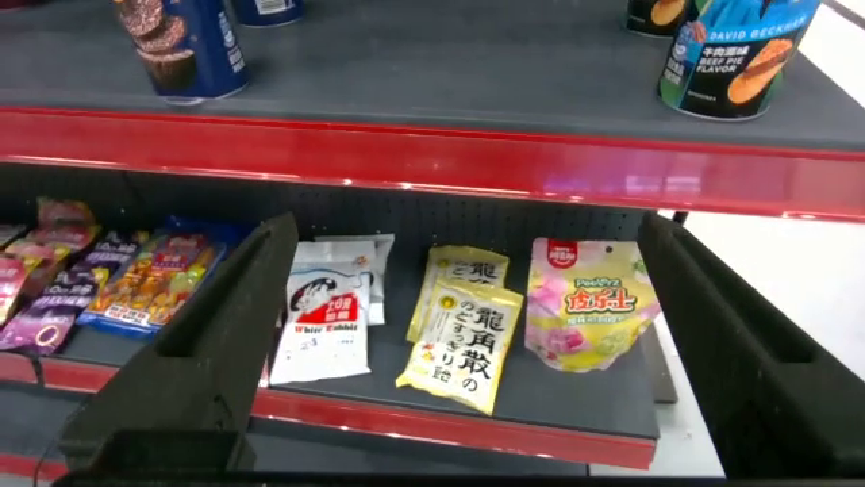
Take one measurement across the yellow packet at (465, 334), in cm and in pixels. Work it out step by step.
True size ≈ 12.9 cm
Edge pixels: (421, 321), (509, 348)
Apparent size = sqrt((509 - 421)^2 + (348 - 321)^2) = 92 px
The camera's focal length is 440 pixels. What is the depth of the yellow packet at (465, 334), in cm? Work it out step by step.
Distance = focal length * true size / apparent size = 440 * 12.9 / 92 = 61.7 cm
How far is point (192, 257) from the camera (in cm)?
73.9
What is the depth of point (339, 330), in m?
0.628
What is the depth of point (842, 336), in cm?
126.5
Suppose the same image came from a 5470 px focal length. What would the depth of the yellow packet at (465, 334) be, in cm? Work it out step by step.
Distance = focal length * true size / apparent size = 5470 * 12.9 / 92 = 767.0 cm
